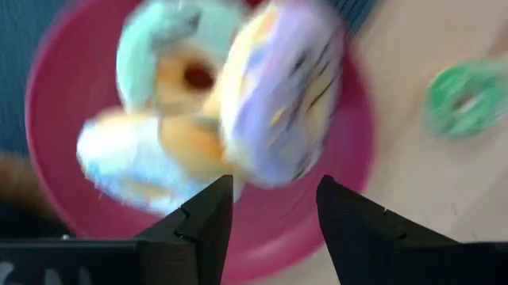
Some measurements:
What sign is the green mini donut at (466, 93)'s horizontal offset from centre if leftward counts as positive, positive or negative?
negative
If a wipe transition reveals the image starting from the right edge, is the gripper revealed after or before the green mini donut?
after
